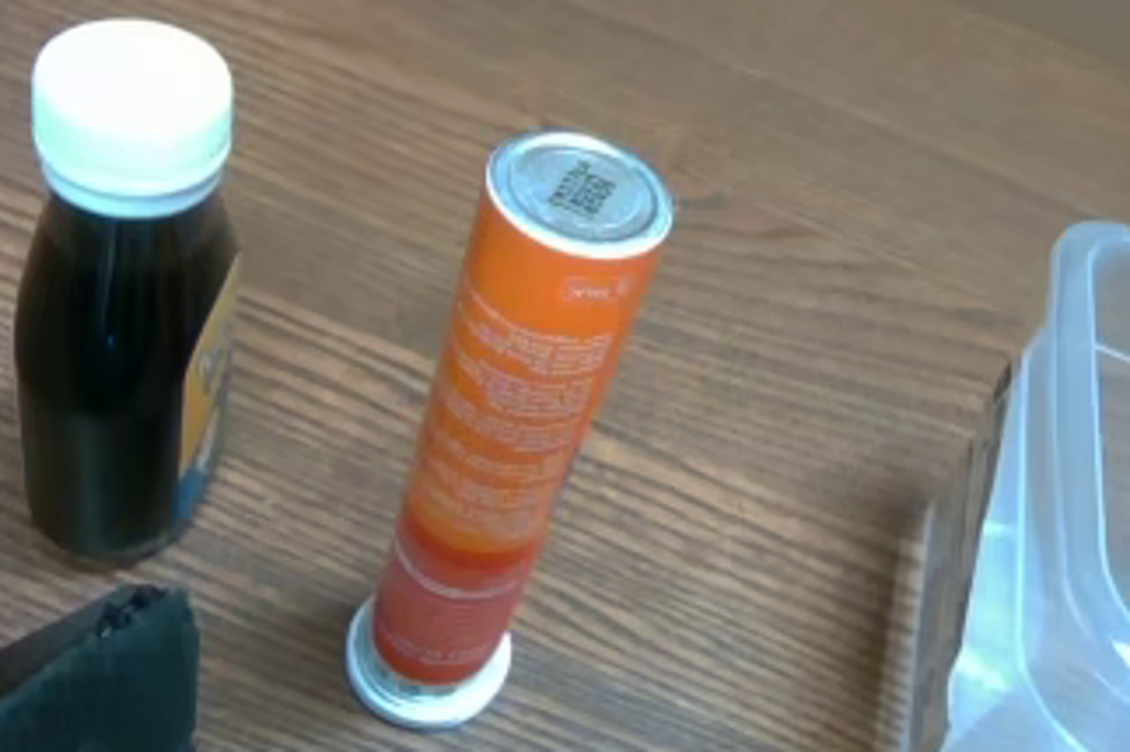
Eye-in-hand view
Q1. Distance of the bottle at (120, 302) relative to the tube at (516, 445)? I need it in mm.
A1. roughly 73 mm

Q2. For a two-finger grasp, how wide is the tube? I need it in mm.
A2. roughly 25 mm

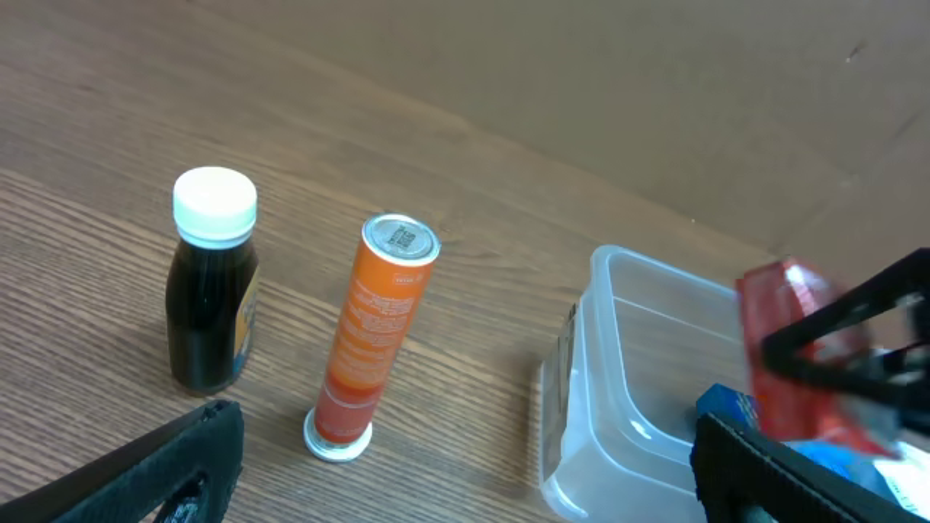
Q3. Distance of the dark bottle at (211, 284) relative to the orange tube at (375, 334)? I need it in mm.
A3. roughly 73 mm

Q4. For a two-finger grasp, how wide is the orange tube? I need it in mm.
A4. roughly 26 mm

